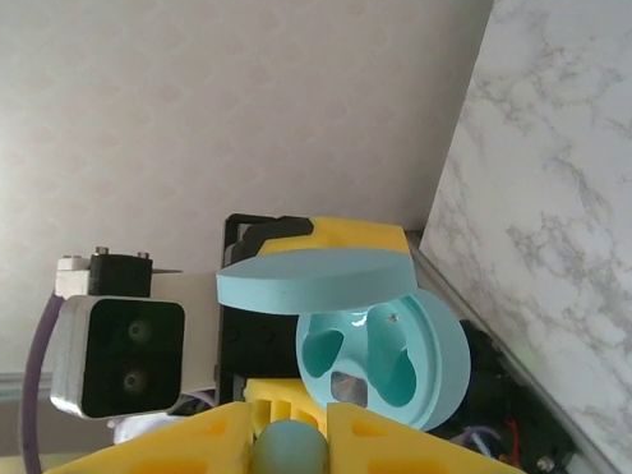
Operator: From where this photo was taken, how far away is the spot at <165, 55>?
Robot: Roughly 594 mm from the viewpoint.
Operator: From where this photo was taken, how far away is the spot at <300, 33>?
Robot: Roughly 631 mm from the viewpoint.
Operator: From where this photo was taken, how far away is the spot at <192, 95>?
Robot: Roughly 624 mm from the viewpoint.
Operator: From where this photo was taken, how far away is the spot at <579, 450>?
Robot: Roughly 476 mm from the viewpoint.
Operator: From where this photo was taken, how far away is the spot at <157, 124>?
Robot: Roughly 628 mm from the viewpoint.
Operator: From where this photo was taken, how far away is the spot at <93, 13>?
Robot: Roughly 551 mm from the viewpoint.
